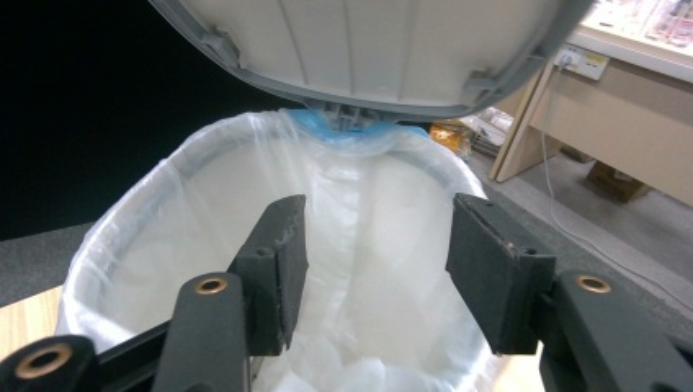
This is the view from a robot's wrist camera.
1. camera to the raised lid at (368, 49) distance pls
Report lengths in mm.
Roughly 195 mm
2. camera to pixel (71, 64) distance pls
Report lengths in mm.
Roughly 768 mm
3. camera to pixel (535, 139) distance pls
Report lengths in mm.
Roughly 1581 mm
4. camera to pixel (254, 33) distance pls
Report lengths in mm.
Roughly 199 mm
